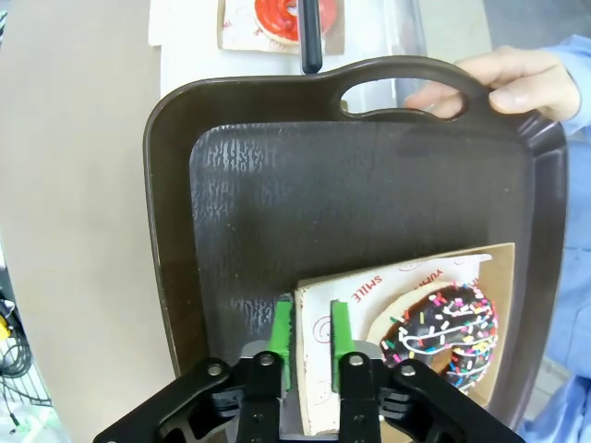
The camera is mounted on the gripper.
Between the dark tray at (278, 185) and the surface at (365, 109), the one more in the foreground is the dark tray at (278, 185).
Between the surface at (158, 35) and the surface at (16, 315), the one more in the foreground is the surface at (158, 35).
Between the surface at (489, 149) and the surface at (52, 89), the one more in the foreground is the surface at (489, 149).
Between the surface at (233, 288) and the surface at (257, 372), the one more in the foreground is the surface at (257, 372).
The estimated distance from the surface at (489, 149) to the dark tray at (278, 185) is 6 inches.
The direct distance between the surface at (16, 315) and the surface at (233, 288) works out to 23 inches.
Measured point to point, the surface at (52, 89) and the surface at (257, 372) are 17 inches apart.
